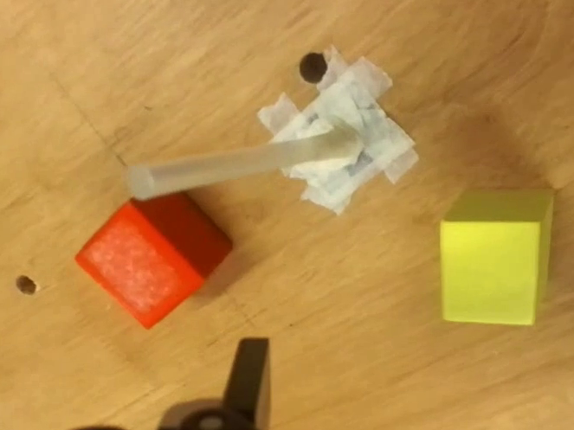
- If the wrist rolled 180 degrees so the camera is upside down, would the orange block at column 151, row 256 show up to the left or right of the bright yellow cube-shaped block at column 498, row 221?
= right
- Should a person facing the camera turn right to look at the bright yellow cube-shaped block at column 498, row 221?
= no
